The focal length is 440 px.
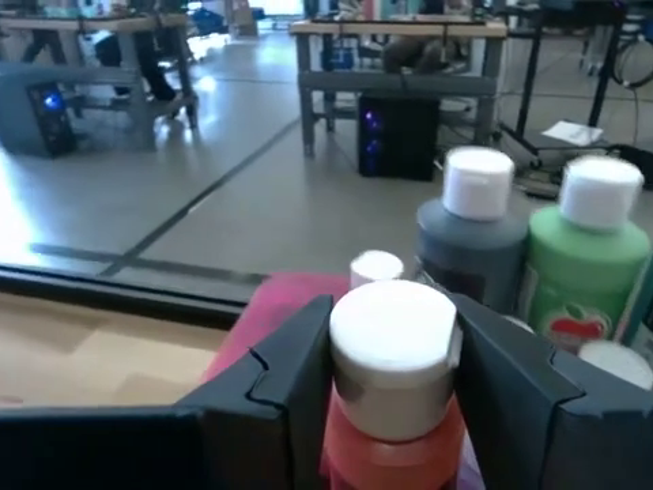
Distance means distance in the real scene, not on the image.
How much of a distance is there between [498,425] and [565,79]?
516.2 centimetres

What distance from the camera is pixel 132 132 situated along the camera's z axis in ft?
11.124

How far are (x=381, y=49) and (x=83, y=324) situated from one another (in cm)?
299.4

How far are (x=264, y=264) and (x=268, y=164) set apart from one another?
1185 mm

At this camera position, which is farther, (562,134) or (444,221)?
(562,134)

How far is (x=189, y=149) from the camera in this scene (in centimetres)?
327.1

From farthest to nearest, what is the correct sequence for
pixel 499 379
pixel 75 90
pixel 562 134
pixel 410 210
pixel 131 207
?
1. pixel 75 90
2. pixel 562 134
3. pixel 131 207
4. pixel 410 210
5. pixel 499 379

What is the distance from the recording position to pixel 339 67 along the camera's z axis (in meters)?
2.999

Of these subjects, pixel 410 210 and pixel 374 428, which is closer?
pixel 374 428

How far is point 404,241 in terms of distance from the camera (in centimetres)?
206.3

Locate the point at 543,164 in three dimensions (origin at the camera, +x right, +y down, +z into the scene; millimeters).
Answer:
(1396, -521, 2740)

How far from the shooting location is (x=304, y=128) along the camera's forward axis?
9.802 feet

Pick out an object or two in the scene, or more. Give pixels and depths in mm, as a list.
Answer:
- white cap [387, 417]: 84 mm

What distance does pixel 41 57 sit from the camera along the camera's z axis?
325.6 centimetres

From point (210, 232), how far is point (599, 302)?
216.3 centimetres

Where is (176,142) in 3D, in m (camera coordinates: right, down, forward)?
(-1.126, -0.775, 3.398)

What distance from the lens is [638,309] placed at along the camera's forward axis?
17.8 cm

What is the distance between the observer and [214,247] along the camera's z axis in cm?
209.8
